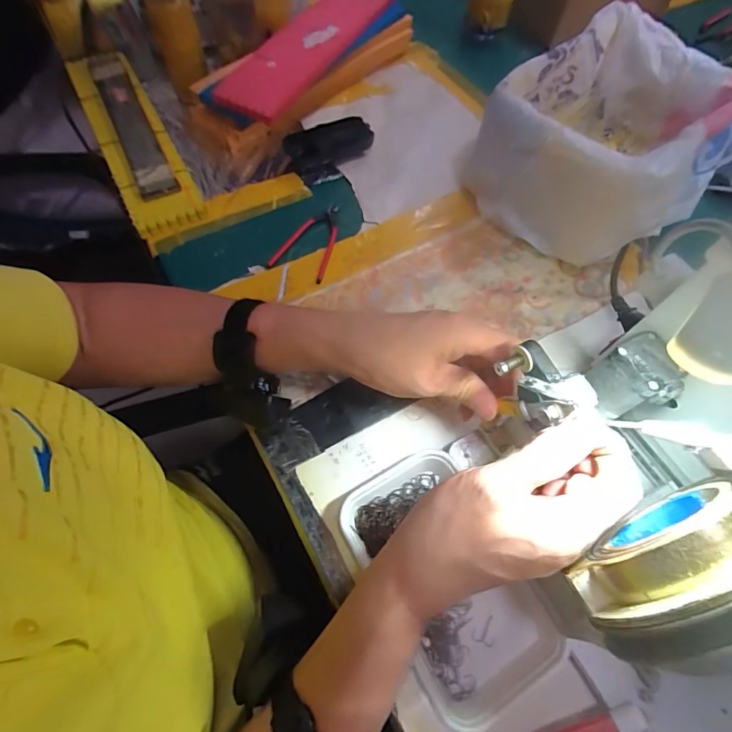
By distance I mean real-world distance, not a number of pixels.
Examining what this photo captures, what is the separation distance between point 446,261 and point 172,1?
0.486 metres

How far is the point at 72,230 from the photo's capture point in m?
0.917

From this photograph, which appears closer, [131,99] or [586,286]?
[586,286]

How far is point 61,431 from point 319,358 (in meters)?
0.178

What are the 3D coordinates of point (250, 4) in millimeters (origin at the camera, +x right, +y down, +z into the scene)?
(-178, -557, 657)

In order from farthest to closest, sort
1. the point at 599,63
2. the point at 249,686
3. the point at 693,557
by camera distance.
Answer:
the point at 599,63 > the point at 249,686 > the point at 693,557

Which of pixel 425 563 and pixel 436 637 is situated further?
pixel 436 637

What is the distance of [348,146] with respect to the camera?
587 millimetres

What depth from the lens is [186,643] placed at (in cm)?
30.2

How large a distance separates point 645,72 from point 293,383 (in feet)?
2.029

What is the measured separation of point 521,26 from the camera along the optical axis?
0.880 m

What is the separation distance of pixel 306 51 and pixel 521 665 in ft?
2.480

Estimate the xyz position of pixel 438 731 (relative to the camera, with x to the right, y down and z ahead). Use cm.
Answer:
(5.1, 25.7, 30.0)

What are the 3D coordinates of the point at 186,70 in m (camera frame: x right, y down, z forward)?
(-0.263, -0.433, 0.624)

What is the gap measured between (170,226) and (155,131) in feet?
0.567

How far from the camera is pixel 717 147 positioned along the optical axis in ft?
1.604

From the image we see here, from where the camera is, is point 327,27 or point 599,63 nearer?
point 599,63

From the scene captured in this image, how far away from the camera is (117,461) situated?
310mm

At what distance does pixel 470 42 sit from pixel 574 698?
3.359ft

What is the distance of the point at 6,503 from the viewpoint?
216 millimetres

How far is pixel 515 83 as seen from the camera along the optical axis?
0.496m

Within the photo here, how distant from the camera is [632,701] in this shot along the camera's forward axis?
0.968 ft

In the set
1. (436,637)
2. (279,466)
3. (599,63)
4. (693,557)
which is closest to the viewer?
(693,557)
